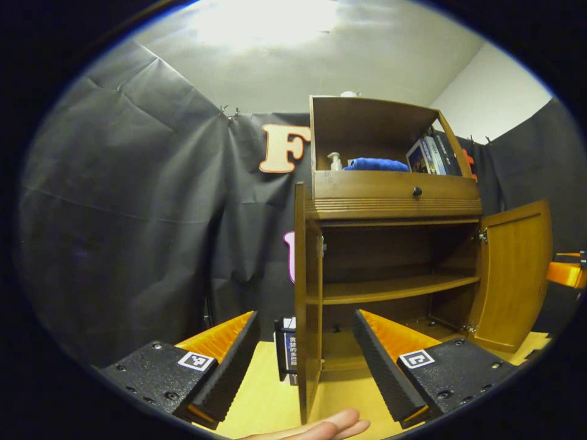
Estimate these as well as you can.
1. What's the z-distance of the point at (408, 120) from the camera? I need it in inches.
Close to 25.0 inches.
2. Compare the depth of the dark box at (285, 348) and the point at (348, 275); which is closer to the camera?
The dark box at (285, 348) is closer.
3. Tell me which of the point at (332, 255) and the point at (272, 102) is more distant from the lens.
The point at (272, 102) sits farther back.
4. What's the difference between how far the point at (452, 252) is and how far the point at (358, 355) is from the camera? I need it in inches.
Just about 3.7 inches.
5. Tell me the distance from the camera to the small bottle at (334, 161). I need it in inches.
It's 29.0 inches away.
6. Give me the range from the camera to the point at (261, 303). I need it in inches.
30.5 inches.
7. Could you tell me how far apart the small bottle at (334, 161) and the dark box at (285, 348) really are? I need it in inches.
I get 29.5 inches.
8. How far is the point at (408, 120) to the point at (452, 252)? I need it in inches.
25.6 inches or so.
